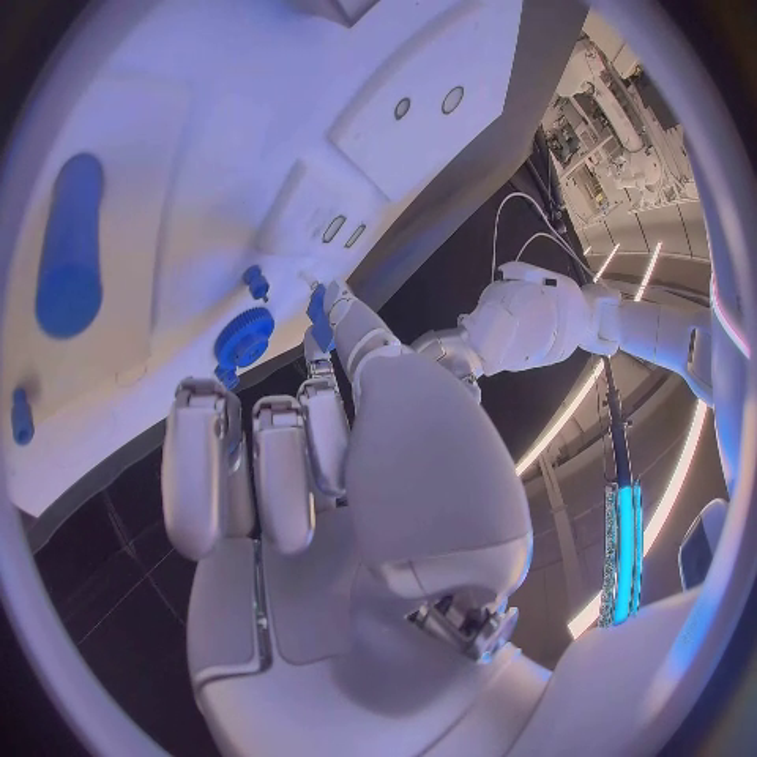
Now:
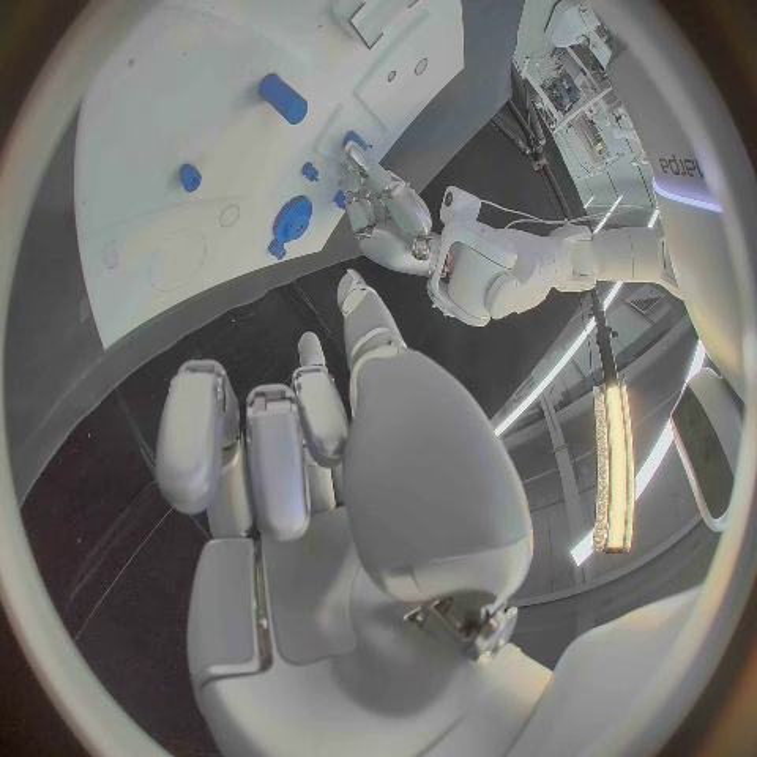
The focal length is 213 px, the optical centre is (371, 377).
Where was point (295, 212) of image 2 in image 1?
[245, 332]
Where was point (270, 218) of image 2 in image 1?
[207, 347]
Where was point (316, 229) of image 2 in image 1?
[289, 329]
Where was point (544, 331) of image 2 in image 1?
[548, 401]
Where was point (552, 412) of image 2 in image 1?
[550, 470]
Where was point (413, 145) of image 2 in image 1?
[424, 215]
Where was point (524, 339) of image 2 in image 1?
[527, 411]
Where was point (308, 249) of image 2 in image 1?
[281, 349]
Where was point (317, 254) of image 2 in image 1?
[297, 346]
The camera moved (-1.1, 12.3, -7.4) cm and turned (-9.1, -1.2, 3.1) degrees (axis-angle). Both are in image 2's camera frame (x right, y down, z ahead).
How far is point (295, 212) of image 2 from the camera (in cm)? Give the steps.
Match in image 1: (245, 332)
Lens distortion: too large to triangulate
Depth ≈ 23.3 cm
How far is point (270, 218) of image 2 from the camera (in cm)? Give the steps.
Match in image 1: (207, 347)
Lens distortion: too large to triangulate
Depth ≈ 22.0 cm
